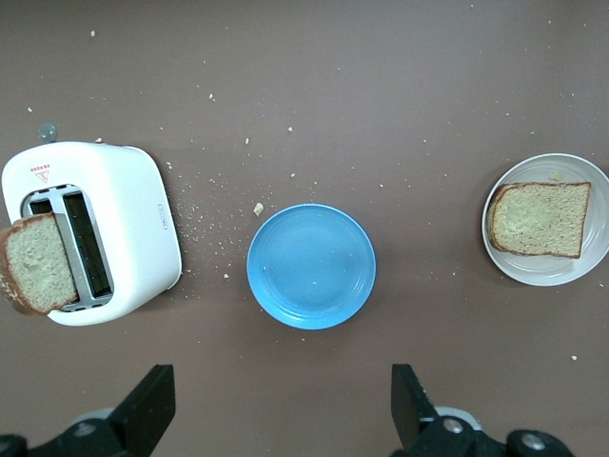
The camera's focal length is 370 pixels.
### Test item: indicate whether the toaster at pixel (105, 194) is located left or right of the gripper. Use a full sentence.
The side of the gripper that the toaster at pixel (105, 194) is on is the left.

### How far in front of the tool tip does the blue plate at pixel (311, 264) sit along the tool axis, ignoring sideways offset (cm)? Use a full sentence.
For the fingertips to be even with the blue plate at pixel (311, 264), the arm must advance 41.9 cm.

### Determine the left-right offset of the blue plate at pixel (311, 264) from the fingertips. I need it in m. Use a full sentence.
Measured sideways from the fingers, the position of the blue plate at pixel (311, 264) is 0.016 m right.

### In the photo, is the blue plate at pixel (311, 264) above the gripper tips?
Yes.

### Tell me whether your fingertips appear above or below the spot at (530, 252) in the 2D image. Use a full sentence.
The fingertips appear below the spot at (530, 252) in the 2D image.

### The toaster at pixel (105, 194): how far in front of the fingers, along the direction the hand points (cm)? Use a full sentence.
In the gripper's forward direction, the gap from the tips to the toaster at pixel (105, 194) measures 26.9 cm.

